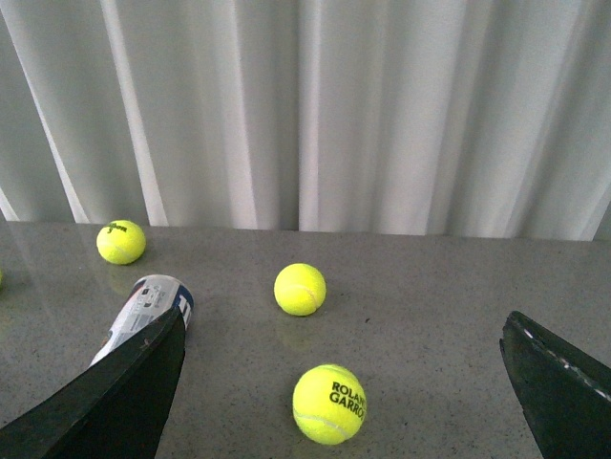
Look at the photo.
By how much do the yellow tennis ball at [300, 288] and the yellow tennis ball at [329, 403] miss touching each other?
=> ~134 millimeters
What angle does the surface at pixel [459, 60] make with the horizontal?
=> ~89 deg
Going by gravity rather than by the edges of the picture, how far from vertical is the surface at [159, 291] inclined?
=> ~80 deg
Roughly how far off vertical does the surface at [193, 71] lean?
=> ~8 deg
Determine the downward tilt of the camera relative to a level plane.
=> ~28 deg
